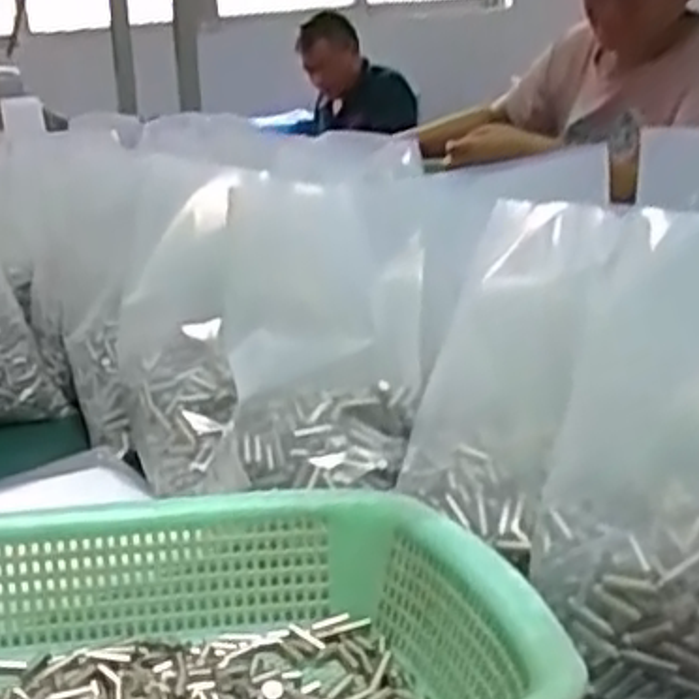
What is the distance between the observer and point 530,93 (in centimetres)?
172.9

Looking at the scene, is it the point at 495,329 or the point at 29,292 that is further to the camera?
the point at 29,292

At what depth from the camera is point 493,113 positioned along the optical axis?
1.755 metres

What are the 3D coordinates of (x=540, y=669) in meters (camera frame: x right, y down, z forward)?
(0.067, 0.113, 0.374)

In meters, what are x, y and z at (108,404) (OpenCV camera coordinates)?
(-0.184, 0.042, 0.800)

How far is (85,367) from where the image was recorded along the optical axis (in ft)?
2.694

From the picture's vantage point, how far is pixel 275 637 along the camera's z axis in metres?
0.508

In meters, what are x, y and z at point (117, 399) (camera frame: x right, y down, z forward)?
(-0.176, 0.037, 0.796)

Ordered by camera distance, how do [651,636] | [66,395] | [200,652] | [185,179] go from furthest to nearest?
[66,395]
[185,179]
[200,652]
[651,636]

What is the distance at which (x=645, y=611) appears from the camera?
1.320 feet

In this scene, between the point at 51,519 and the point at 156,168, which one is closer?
the point at 51,519

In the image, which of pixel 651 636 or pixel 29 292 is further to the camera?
pixel 29 292

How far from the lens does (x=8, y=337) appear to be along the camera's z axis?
2.793 ft

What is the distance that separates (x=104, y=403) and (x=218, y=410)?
147 millimetres

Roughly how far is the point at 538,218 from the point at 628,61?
1163 millimetres

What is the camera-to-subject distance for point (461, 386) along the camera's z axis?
1.778 ft

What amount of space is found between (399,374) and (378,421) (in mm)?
28

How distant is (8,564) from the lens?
18.99 inches

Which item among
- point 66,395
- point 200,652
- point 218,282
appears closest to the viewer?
point 200,652

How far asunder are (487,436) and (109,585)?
0.652ft

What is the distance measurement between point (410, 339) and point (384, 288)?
0.101ft

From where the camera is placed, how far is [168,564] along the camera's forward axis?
1.666 ft

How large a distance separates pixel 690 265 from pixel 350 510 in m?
0.197
